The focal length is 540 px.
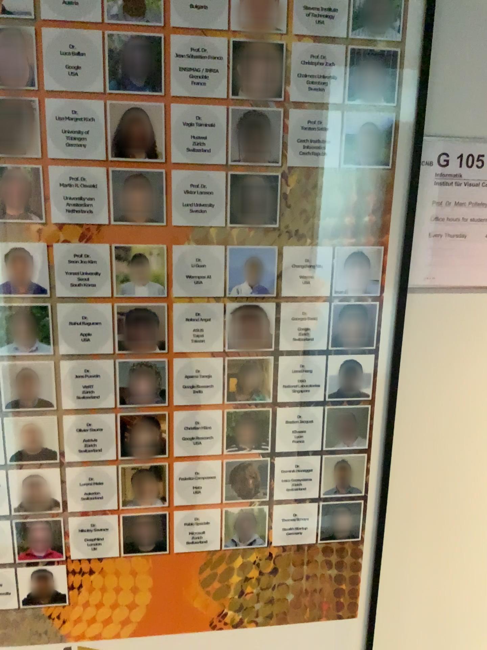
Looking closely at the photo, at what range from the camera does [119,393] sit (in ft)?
2.52

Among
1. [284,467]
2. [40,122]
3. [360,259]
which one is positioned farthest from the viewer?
[284,467]

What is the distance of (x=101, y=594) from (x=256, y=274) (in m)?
0.55

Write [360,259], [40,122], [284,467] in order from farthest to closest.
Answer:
[284,467]
[360,259]
[40,122]

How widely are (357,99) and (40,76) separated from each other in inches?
15.9

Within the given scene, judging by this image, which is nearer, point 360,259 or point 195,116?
point 195,116

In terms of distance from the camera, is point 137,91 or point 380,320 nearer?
point 137,91

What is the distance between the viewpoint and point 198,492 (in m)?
0.82

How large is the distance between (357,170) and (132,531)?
2.03 feet

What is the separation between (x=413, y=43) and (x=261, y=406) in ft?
1.75

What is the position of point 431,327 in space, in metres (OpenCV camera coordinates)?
(0.29, 0.01, 0.83)

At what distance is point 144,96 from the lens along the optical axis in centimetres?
68

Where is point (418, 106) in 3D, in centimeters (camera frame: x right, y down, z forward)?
(24, -29, 75)

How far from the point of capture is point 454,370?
33.8 inches

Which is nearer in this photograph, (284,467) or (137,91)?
(137,91)

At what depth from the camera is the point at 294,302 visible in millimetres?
771

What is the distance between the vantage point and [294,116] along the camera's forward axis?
0.71 metres

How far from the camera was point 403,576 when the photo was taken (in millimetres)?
936

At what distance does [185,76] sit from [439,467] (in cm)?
71

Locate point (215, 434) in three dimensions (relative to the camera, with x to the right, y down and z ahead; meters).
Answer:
(-0.04, 0.17, 0.80)

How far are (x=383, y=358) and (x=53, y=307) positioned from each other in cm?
48

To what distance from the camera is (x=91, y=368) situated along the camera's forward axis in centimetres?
75

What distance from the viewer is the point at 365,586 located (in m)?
0.91
